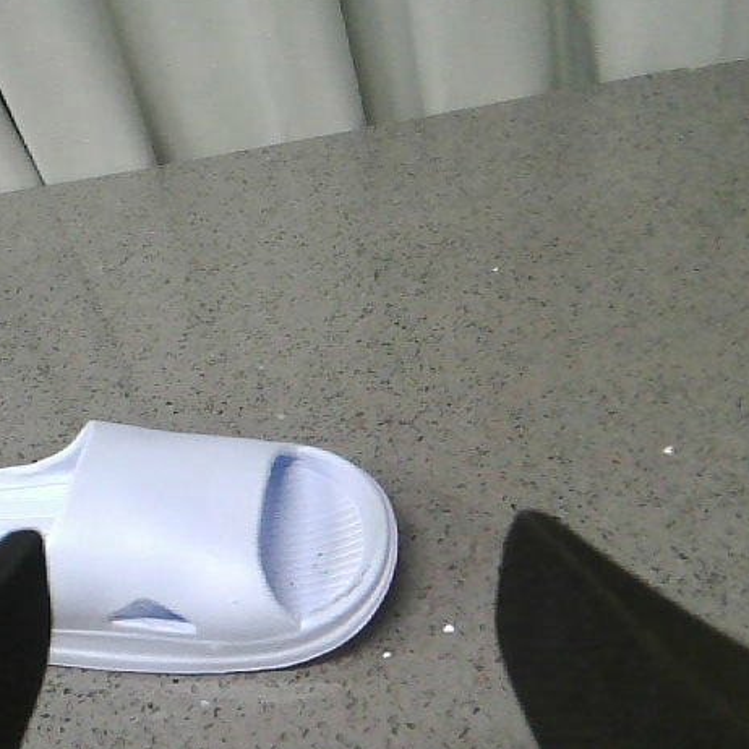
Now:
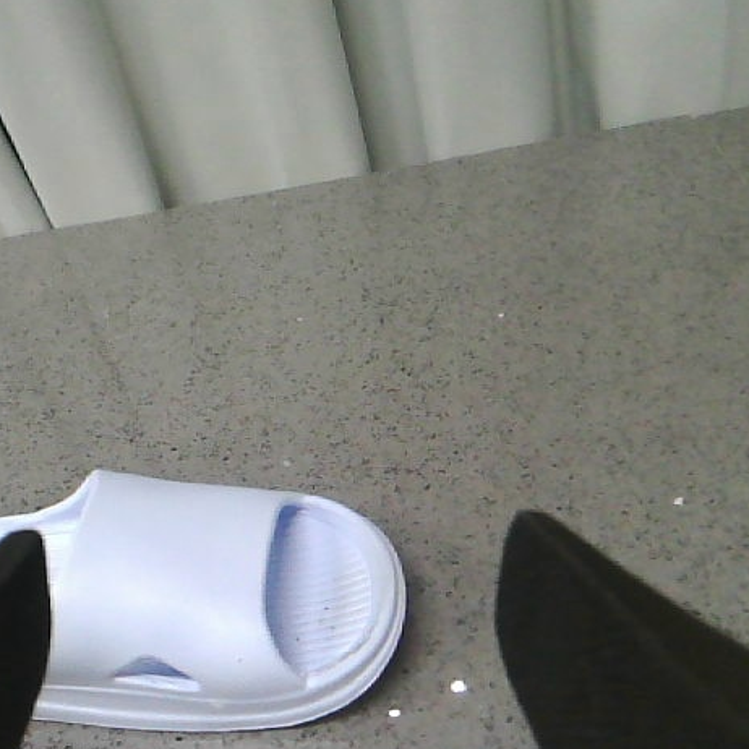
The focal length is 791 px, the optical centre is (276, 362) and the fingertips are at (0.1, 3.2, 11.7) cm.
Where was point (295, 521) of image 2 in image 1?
[290, 470]
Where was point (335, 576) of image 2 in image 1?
[328, 523]
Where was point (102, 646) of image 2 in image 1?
[99, 589]
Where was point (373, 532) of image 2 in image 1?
[367, 481]
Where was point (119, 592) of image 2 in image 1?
[115, 538]
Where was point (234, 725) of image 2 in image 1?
[229, 667]
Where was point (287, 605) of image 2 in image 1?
[282, 551]
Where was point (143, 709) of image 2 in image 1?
[140, 651]
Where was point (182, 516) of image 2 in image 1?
[177, 465]
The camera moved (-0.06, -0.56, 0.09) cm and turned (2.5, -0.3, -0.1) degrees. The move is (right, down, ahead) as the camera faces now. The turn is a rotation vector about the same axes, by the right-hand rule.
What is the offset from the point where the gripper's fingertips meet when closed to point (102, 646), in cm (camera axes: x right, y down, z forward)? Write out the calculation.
In image 1: (99, 589)
Lens distortion: small, but the parallax is too slight for a reliable depth
Depth by eye ~ 27.9 cm
Right of the camera = (x - centre x) * depth / focal length = (102 - 276) * 27.9 / 791 = -6.1 cm
Down from the camera = (y - centre y) * depth / focal length = (646 - 362) * 27.9 / 791 = 10.0 cm
From the fingertips = (right, down, depth) - fingertips = (-6.1, 10.0, 27.9) - (0.1, 3.2, 11.7) = (-6.2, 6.8, 16.2) cm
Between the fingers? no
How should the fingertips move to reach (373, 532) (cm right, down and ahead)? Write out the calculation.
In image 1: (367, 481)
Lens distortion: small
Corrected for the turn = (367, 481) rotated by (-2.5, 0.3, 0.1) degrees = (372, 517)
Shift in y = 517 - 532 = -15 px
Pixels from centre = 517 - 362 = 155 px
Depth = (focal length * move down - pixels from centre * move ahead) / shift = (791 * (-0.56) - 155 * 0.09) / (-15) = (-442.96 - 13.95) / (-15) = -456.91 / (-15) = 30.5 cm
Right of the camera = (x - centre x) * depth / focal length = (373 - 276) * 30.5 / 791 = 3.7 cm
Down from the camera = (y - centre y) * depth / focal length = (532 - 362) * 30.5 / 791 = 6.6 cm
From the fingertips = (right, down, depth) - fingertips = (3.7, 6.6, 30.5) - (0.1, 3.2, 11.7) = (3.6, 3.4, 18.8) cm
Between the fingers? no
